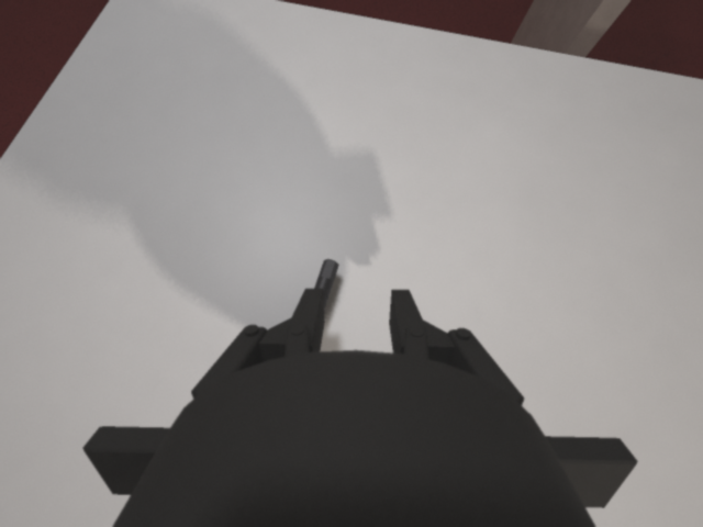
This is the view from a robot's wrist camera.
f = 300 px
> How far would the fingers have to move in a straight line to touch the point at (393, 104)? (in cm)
14.7 centimeters.
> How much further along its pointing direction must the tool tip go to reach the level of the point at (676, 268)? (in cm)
5.1 centimeters.
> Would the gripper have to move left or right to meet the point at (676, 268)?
Right.
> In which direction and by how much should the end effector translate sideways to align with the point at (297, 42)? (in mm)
45 millimeters left.
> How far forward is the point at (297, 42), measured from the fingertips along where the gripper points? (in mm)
158 millimeters.
